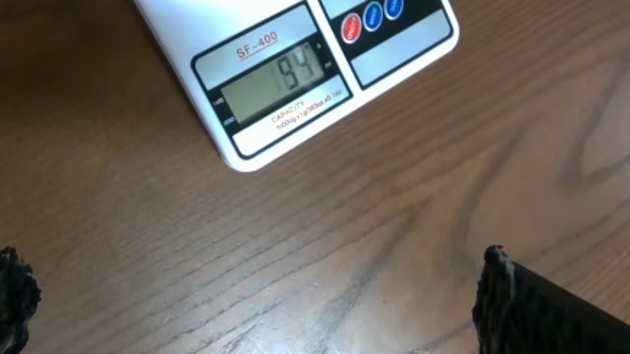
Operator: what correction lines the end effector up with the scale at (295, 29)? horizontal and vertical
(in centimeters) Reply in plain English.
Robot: Move the gripper 1.8 centimeters to the right and 1.0 centimeters up.
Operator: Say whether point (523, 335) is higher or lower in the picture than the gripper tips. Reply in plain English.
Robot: In the picture, point (523, 335) appears lower than the gripper tips.
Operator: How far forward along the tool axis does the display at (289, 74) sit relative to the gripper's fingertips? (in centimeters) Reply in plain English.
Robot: 14.6 centimeters along the approach axis.
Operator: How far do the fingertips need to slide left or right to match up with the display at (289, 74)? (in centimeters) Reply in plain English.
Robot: Looks like 1.5 centimeters to the right.
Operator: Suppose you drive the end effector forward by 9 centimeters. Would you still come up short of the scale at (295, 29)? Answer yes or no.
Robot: yes
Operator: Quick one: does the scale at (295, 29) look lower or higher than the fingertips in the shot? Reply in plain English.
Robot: The scale at (295, 29) is higher in the shot.
